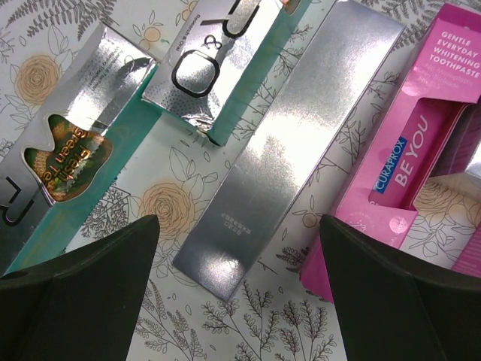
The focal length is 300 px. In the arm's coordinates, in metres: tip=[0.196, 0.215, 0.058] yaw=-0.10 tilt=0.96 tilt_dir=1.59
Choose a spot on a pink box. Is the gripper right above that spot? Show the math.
Pink box: at (441, 75)
Going straight down, the gripper lands at: (239, 221)
Offset right in the image ≈ 0.104 m
Offset up in the image ≈ 0.075 m
Image right, in the arm's axes = (cos(yaw), sin(yaw)) = (cos(-0.10), sin(-0.10)) = (0.995, -0.100)
Image up, in the arm's axes = (-sin(yaw), cos(yaw)) = (0.100, 0.995)
Move = offset right · image right + offset up · image up = 0.104 · (0.995, -0.100) + 0.075 · (0.100, 0.995) = (0.111, 0.064) m
New position = tip + move = (0.196, 0.215) + (0.111, 0.064) = (0.307, 0.279) m
Length of the move = √(0.111² + 0.064²) = 0.128 m
Lined up (within 0.02 m)? 0.128 ≥ 0.02, so no
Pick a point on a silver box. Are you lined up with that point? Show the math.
Silver box: at (341, 60)
Going straight down, the gripper lands at: (239, 221)
Offset right in the image ≈ 0.053 m
Offset up in the image ≈ 0.081 m
Image right, in the arm's axes = (cos(yaw), sin(yaw)) = (cos(-0.10), sin(-0.10)) = (0.995, -0.100)
Image up, in the arm's axes = (-sin(yaw), cos(yaw)) = (0.100, 0.995)
Move = offset right · image right + offset up · image up = 0.053 · (0.995, -0.100) + 0.081 · (0.100, 0.995) = (0.061, 0.075) m
New position = tip + move = (0.196, 0.215) + (0.061, 0.075) = (0.257, 0.290) m
Length of the move = √(0.061² + 0.075²) = 0.097 m
Lined up (within 0.02 m)? 0.097 ≥ 0.02, so no
